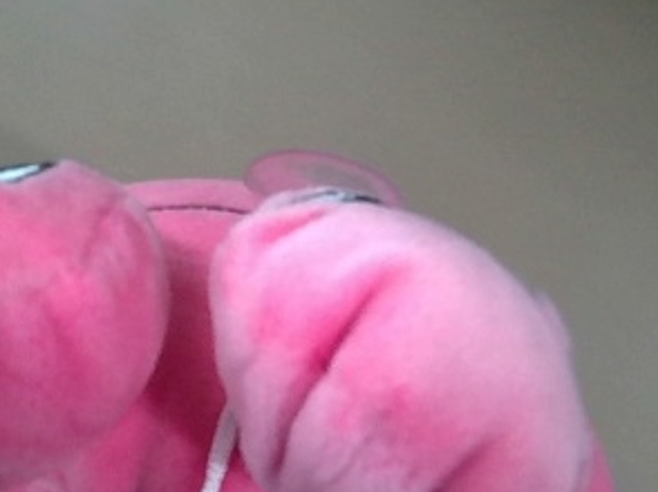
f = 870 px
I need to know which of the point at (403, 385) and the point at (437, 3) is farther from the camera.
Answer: the point at (437, 3)
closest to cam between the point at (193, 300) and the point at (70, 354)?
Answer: the point at (70, 354)
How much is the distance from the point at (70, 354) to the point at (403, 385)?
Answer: 45 mm
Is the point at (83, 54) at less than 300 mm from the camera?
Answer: no
